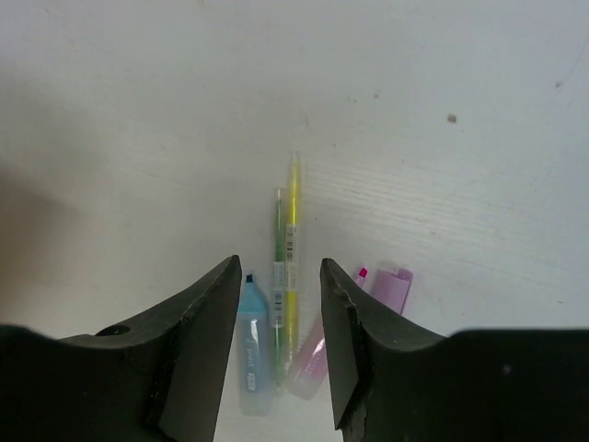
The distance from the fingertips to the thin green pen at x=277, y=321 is 0.13 m.
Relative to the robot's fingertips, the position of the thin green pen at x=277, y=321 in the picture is lower.
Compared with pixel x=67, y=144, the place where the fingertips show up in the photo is lower.
